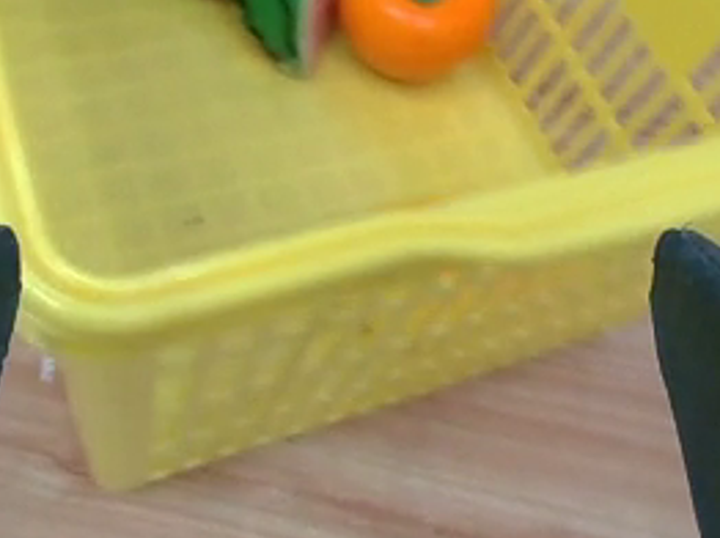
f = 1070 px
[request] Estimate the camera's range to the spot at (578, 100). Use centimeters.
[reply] 51.8
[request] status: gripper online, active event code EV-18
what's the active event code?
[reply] EV-18
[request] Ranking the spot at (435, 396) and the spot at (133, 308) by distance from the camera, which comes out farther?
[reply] spot at (435, 396)
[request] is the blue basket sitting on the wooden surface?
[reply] the basket is yellow, not blue
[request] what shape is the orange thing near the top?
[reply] round
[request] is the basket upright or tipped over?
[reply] upright
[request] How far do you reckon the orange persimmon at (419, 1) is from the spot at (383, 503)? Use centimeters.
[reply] 23.4
